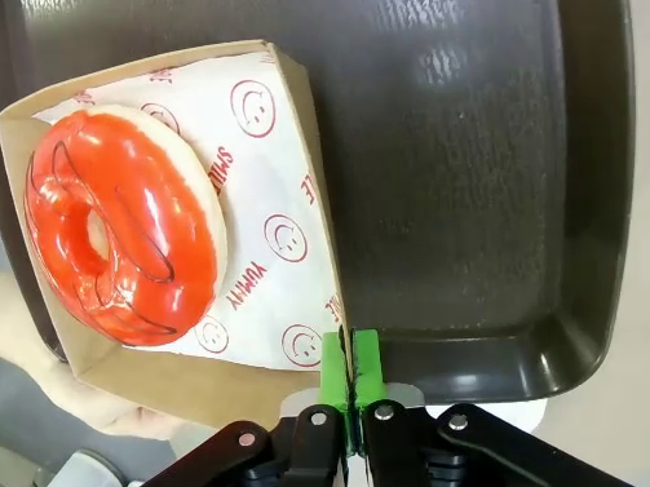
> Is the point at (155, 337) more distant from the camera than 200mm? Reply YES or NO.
NO
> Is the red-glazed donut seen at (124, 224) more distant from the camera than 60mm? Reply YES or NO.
YES
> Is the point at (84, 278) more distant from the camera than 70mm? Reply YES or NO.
YES
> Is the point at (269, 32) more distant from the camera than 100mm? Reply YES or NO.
YES
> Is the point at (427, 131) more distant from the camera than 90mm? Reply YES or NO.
YES
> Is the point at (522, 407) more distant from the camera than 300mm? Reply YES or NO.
YES
